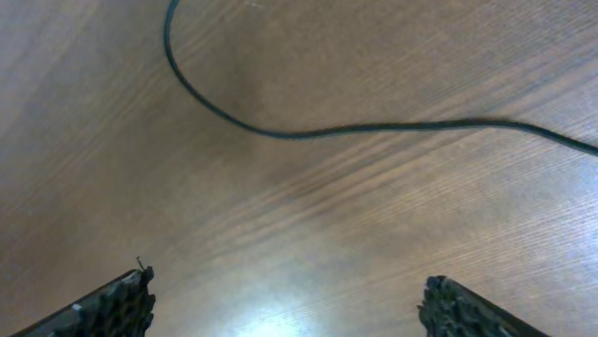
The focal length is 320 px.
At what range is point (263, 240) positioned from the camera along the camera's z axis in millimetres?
290

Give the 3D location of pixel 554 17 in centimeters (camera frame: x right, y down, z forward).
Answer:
(14.7, -8.7, 18.9)

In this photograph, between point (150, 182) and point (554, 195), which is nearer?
point (554, 195)

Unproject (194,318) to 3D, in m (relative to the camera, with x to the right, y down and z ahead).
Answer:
(-0.114, 0.162, 0.343)

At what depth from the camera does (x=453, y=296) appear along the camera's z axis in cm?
8.3

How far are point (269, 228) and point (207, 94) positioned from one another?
130 millimetres

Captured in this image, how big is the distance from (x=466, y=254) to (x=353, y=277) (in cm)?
8.8

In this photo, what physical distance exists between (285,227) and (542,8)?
8.99 inches

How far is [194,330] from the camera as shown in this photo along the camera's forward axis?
347mm

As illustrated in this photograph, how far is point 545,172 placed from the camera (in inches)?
8.07

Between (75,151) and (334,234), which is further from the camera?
(75,151)

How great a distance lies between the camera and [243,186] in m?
0.287

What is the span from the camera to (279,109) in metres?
0.260

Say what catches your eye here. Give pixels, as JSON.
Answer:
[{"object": "cable", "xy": [324, 130]}]

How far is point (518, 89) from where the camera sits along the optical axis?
20.1 centimetres

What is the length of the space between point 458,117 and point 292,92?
0.393 feet

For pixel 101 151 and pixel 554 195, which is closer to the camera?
pixel 554 195

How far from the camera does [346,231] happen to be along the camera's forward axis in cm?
26.0
